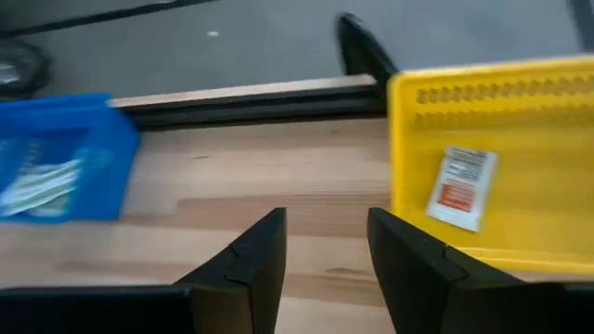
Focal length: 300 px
[request] Need depth of point (473, 85) from the camera. I need it in cm. Answer in a sentence.
[reply] Judging by eye, point (473, 85) is 18.5 cm from the camera.
[request] Give the depth of the blue bin located at (56, 152) relative to the camera. I need it in cm. Answer in a sentence.
[reply] The estimated depth of the blue bin located at (56, 152) from the camera is 32.8 cm.
[request] Please compare point (20, 171) and point (361, 168) and say which is nearer to the camera. Answer in a sentence.
[reply] Looking at point (20, 171) and point (361, 168), the camera sits closer to point (361, 168).
[request] How much larger is the depth of point (238, 122) than that of the white-and-orange packet located at (460, 188)? I need it in cm. Answer in a sentence.
[reply] Taking the white-and-orange packet located at (460, 188) as the reference, point (238, 122) is farther away by 7.1 cm.
